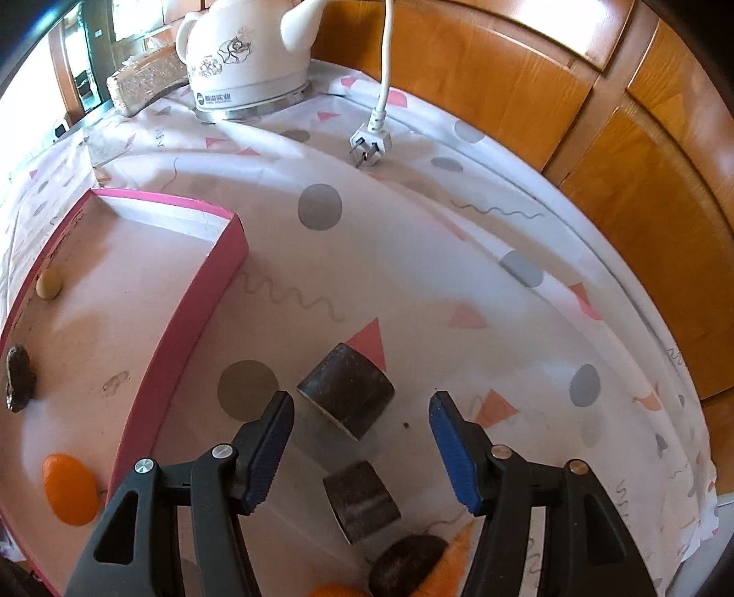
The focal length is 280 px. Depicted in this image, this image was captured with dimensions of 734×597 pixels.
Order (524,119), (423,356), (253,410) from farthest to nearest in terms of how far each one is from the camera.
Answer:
(524,119), (423,356), (253,410)

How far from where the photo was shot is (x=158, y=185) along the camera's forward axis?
17.7 centimetres

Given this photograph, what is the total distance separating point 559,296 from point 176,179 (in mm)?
299

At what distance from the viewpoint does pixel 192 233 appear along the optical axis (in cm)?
15.3

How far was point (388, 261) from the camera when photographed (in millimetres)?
165

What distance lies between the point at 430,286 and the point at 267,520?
155 mm

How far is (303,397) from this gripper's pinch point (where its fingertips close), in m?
0.03

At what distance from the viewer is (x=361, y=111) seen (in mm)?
250

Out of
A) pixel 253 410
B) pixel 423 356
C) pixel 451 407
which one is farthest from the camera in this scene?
pixel 423 356

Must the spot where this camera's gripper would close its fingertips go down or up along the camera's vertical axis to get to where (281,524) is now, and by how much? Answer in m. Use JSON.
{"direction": "down", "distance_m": 0.060}

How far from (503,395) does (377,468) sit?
8.5cm

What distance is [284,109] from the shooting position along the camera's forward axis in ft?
0.80

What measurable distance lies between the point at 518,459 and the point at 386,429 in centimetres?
7.4

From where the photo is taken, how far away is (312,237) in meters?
0.17

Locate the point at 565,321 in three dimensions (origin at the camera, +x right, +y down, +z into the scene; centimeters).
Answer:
(13.5, 0.1, 15.0)

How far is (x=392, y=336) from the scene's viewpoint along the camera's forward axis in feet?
0.49

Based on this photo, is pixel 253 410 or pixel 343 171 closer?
pixel 253 410

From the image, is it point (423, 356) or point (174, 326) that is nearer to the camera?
point (174, 326)

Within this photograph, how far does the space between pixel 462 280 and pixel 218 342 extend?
0.467ft

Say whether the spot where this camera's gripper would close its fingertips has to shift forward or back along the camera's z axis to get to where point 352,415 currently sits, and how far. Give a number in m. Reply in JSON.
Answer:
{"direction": "back", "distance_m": 0.026}

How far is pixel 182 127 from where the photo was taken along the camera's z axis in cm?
21.6

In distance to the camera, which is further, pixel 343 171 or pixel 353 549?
pixel 343 171

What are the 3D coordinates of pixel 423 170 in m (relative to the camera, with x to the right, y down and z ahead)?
(0.053, -0.128, 0.214)

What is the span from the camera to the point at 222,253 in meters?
0.13

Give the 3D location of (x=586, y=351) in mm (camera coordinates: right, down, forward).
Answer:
(156, 21, 149)

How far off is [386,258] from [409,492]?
13.1 centimetres

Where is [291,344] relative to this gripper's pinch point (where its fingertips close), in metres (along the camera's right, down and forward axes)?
(-0.036, -0.024, 0.011)
